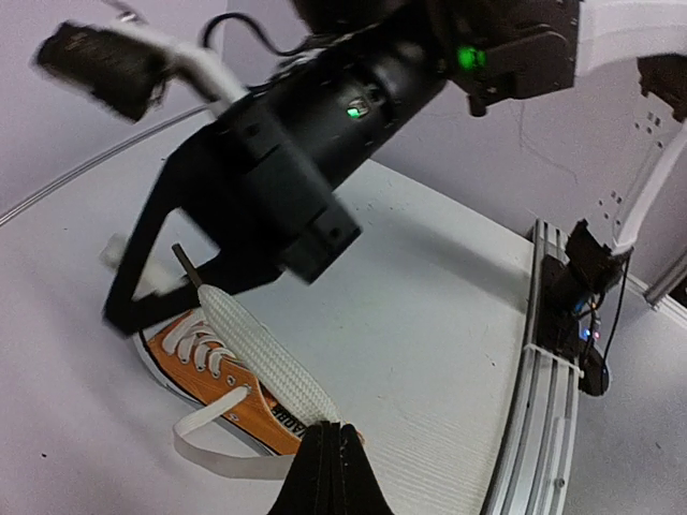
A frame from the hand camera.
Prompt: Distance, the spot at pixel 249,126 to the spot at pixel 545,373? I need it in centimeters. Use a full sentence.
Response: Taking depth into account, the spot at pixel 249,126 and the spot at pixel 545,373 are 45.2 centimeters apart.

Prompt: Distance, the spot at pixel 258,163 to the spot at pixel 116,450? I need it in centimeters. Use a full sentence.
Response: Taking depth into account, the spot at pixel 258,163 and the spot at pixel 116,450 are 30.0 centimeters apart.

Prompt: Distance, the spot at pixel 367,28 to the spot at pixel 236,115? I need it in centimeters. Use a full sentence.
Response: Taking depth into account, the spot at pixel 367,28 and the spot at pixel 236,115 are 7.4 centimeters apart.

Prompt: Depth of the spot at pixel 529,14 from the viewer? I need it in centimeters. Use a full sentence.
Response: The z-distance from the camera to the spot at pixel 529,14 is 13.3 centimeters.

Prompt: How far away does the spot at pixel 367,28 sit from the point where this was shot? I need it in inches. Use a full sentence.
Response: Relative to the camera, the spot at pixel 367,28 sits at a depth of 5.4 inches.

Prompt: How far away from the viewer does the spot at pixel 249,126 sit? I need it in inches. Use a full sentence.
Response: The range from the camera to the spot at pixel 249,126 is 4.3 inches.

